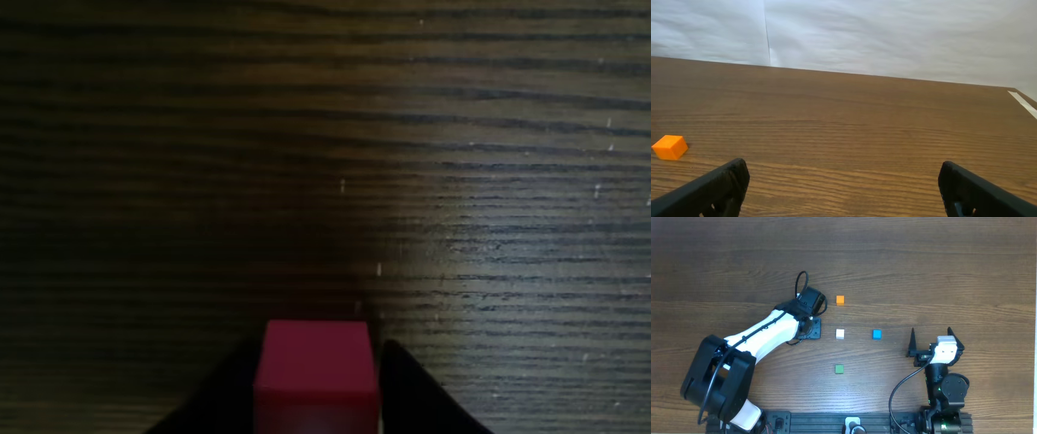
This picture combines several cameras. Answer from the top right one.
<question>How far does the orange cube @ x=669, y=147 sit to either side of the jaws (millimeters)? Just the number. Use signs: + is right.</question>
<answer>-255</answer>
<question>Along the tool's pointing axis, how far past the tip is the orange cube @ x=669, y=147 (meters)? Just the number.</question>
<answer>0.147</answer>
